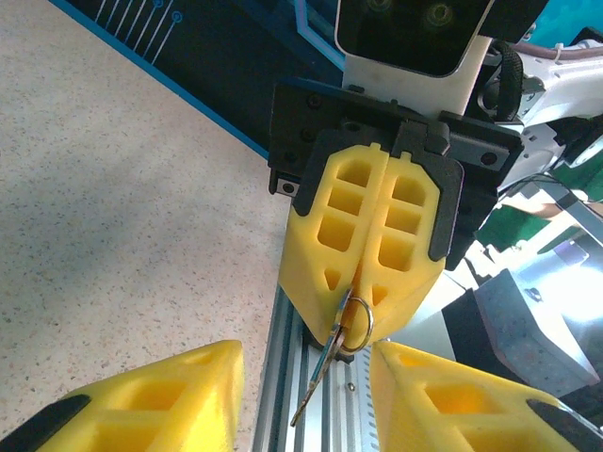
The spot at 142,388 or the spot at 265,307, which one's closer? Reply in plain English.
Looking at the spot at 265,307 and the spot at 142,388, the camera sits closer to the spot at 142,388.
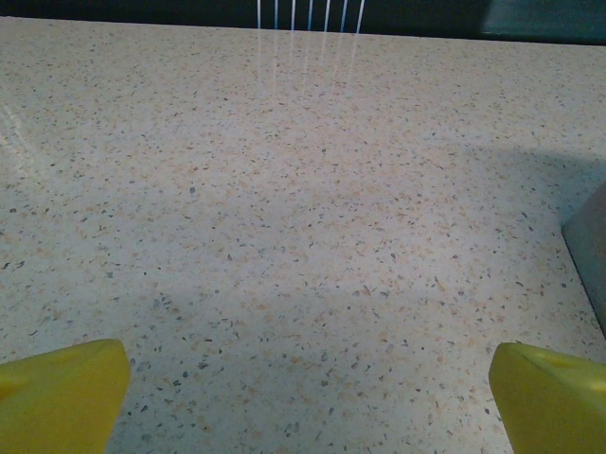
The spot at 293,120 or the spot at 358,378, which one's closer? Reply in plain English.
Looking at the spot at 358,378 and the spot at 293,120, the camera sits closer to the spot at 358,378.
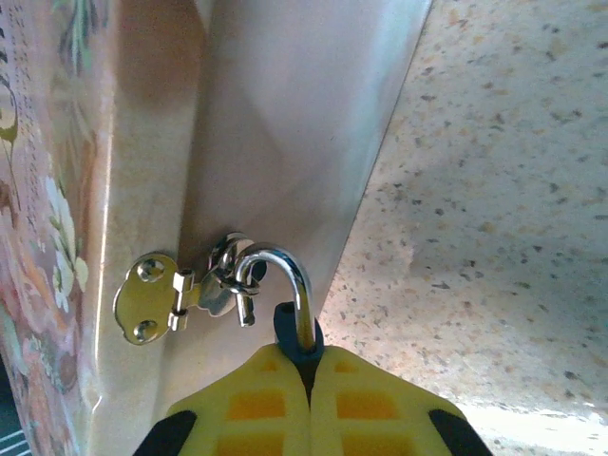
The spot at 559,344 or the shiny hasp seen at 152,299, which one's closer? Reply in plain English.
Looking at the shiny hasp seen at 152,299 and the spot at 559,344, the camera sits closer to the shiny hasp seen at 152,299.
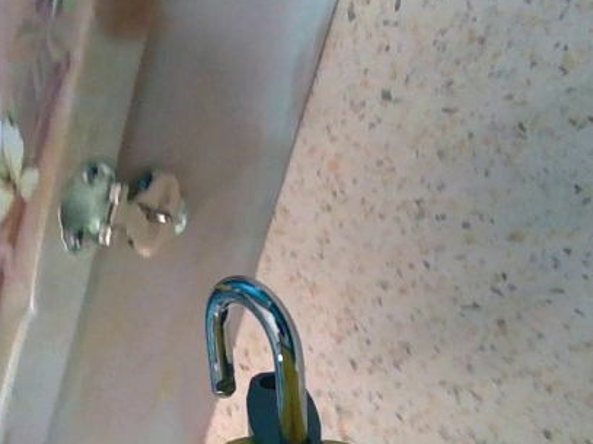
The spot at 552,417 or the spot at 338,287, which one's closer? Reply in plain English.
Looking at the spot at 338,287 and the spot at 552,417, the camera sits closer to the spot at 552,417.
